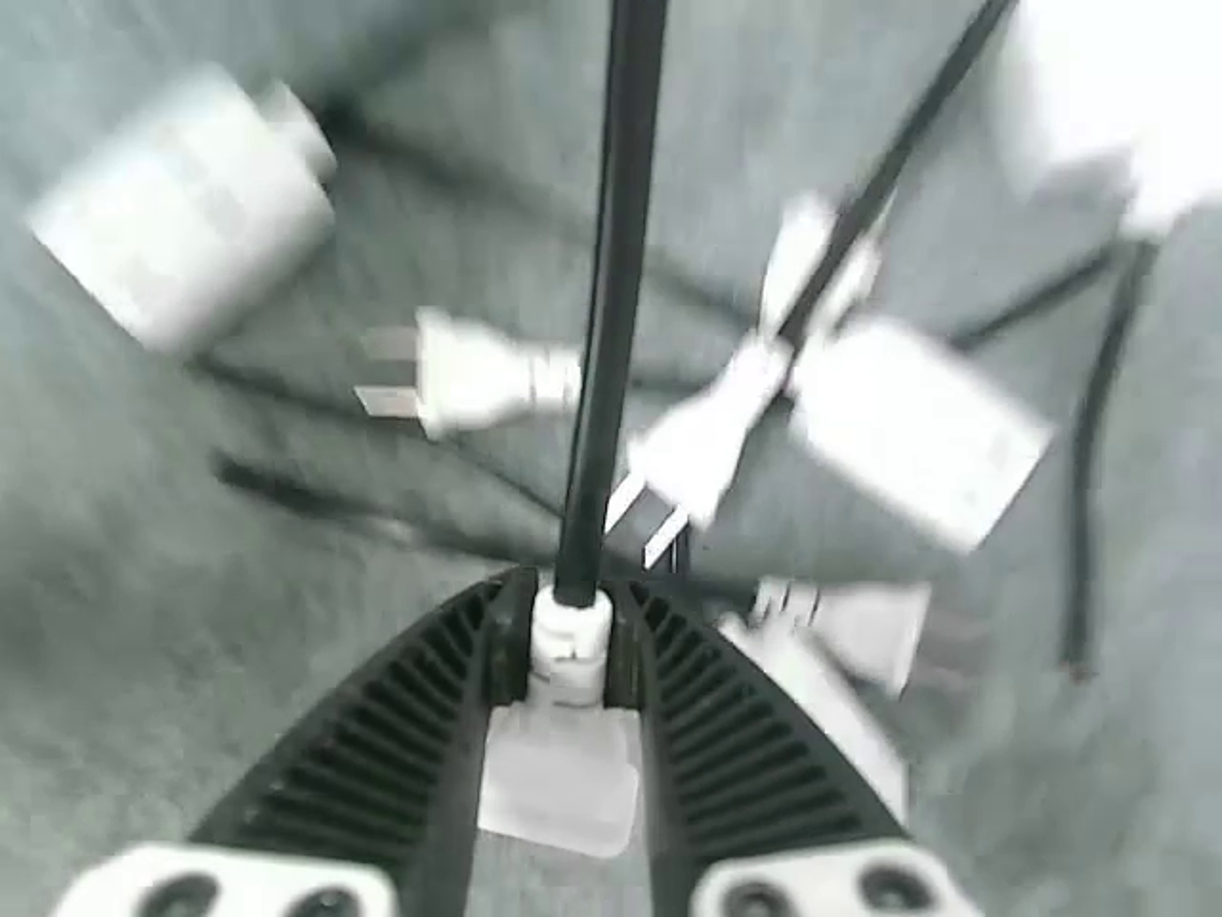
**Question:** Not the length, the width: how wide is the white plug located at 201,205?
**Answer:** 0.058 meters

